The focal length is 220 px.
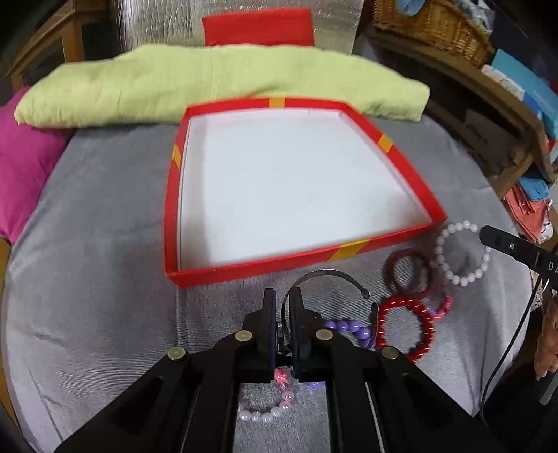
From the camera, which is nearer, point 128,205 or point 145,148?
point 128,205

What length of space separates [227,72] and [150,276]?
31.8 cm

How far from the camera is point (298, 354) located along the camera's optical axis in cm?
7.2

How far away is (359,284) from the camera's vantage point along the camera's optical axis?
0.530 feet

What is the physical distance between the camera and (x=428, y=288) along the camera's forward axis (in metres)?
0.161

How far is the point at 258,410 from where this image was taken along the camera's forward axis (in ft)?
0.356

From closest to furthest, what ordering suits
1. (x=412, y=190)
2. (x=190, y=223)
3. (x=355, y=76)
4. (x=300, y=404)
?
(x=300, y=404) < (x=190, y=223) < (x=412, y=190) < (x=355, y=76)

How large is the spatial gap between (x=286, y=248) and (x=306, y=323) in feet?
0.300

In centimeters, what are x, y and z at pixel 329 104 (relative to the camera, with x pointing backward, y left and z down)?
(-30.2, -8.6, -22.8)

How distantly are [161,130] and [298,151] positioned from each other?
0.218 m

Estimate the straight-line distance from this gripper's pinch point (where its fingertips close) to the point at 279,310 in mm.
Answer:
23

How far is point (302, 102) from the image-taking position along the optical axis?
0.294 m

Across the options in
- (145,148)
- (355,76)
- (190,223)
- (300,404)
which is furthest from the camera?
(355,76)

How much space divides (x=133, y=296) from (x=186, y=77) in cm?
30.8

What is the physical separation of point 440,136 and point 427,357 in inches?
20.28

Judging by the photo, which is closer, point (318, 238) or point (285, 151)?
point (318, 238)

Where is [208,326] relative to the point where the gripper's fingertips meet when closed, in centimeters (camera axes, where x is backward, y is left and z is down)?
(-0.7, 5.0, 2.7)

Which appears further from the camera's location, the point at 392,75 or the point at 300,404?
the point at 392,75

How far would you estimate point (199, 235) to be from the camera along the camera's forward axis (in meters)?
0.174

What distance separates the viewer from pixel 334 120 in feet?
0.998

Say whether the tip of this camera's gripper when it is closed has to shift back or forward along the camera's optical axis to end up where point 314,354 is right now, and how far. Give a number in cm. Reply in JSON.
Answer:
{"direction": "back", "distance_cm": 5.7}

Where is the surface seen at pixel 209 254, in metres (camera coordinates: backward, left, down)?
(-0.166, 0.056, 0.012)

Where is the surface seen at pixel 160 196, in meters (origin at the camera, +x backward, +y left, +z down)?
(-0.199, 0.125, -0.045)

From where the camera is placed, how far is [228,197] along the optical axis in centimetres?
19.6

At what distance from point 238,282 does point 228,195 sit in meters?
0.086

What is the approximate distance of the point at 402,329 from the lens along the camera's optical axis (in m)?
0.141

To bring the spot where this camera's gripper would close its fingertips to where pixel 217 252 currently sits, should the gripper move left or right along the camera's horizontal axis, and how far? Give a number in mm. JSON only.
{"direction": "left", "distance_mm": 50}
